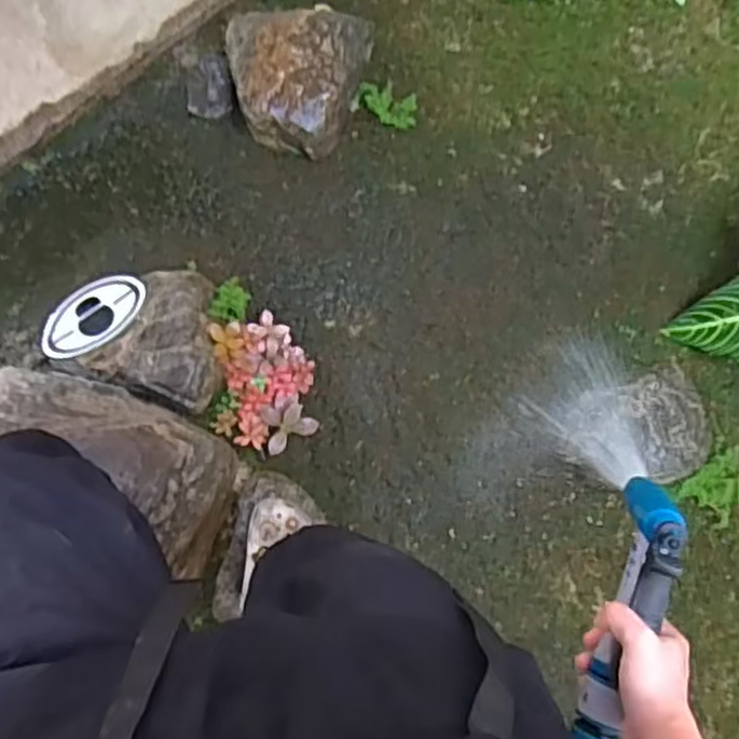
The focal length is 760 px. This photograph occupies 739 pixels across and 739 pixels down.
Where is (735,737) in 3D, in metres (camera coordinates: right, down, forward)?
(0.571, 0.575, 1.182)

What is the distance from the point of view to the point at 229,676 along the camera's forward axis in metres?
0.36

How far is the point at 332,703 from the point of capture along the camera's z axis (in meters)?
0.35

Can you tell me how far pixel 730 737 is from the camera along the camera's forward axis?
46.67 inches

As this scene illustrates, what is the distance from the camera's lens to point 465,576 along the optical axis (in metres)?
1.23

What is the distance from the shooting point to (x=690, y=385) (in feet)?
4.08

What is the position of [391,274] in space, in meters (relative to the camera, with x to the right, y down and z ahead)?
(0.036, -0.160, 1.274)

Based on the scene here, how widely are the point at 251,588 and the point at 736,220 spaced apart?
96.2 cm

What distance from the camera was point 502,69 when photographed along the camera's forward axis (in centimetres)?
128.6

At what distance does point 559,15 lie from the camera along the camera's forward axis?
4.243 ft

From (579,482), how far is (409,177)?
0.58m

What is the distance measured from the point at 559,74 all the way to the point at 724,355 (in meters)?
0.54

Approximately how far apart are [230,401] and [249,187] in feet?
1.21

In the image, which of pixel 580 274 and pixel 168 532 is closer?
pixel 168 532

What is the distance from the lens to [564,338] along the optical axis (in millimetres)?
1233

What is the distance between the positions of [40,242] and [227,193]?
1.030 feet

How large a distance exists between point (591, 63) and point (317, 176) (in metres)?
0.49

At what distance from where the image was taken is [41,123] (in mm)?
1238

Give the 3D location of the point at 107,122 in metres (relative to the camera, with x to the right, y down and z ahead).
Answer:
(-0.442, -0.417, 1.275)

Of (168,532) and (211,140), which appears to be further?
(211,140)

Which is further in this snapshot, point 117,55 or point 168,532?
point 117,55
